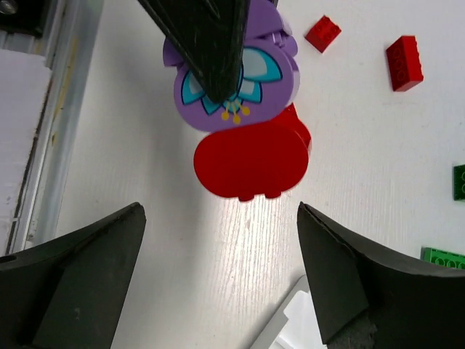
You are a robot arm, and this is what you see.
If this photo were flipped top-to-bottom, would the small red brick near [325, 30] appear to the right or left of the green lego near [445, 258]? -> Left
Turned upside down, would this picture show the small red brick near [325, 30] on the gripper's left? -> Yes
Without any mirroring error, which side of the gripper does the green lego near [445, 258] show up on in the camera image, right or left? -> Right
